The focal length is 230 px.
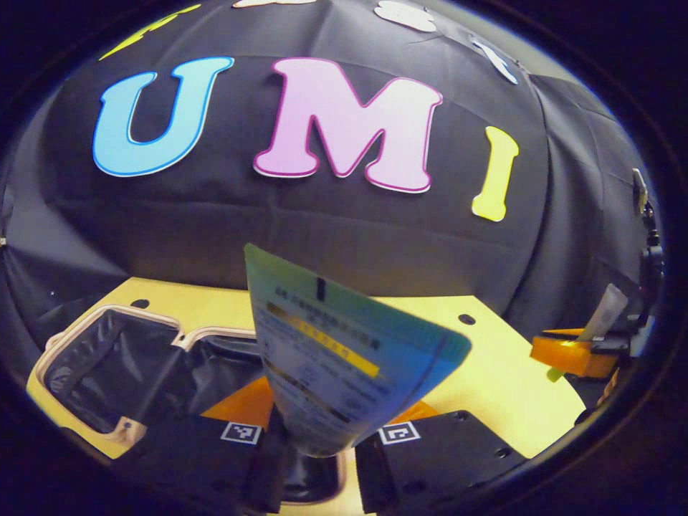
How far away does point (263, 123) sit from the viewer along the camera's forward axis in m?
0.336

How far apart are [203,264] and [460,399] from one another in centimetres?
64.6

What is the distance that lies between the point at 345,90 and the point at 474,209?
45.6cm

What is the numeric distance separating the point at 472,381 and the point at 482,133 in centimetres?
66.8

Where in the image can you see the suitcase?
[108,366]

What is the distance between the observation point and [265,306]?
0.205 ft

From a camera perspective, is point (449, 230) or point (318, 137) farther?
point (449, 230)

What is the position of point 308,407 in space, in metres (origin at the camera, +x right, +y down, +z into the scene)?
(-0.011, 0.060, 0.064)

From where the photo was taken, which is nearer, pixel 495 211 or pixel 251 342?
pixel 251 342

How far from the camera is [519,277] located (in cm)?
69.2

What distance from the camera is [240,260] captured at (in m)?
0.487

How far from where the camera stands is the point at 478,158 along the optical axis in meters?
0.473

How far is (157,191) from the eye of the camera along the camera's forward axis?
0.336 metres

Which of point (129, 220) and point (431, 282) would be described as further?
point (431, 282)

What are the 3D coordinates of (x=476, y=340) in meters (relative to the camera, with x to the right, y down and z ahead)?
(0.348, 0.234, 0.485)

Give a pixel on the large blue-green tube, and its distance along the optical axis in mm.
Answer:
[336,366], 53 mm

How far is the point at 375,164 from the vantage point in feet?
1.419

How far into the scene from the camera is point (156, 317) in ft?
0.967

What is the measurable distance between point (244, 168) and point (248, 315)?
1.179 feet
